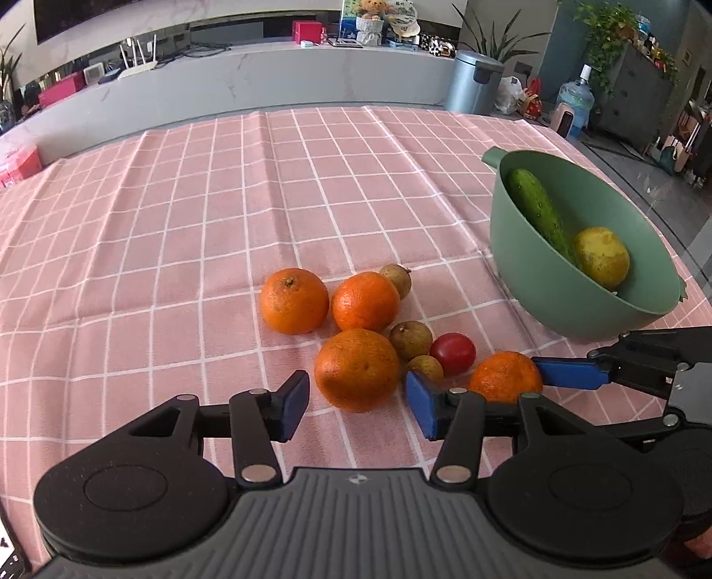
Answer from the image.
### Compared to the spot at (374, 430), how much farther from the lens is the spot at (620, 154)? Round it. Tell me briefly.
176 cm farther.

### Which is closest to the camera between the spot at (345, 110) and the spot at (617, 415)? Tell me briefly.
It's the spot at (617, 415).

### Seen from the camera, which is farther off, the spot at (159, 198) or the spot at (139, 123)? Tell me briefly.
The spot at (139, 123), by depth.

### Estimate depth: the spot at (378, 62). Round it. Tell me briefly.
Around 133 cm.

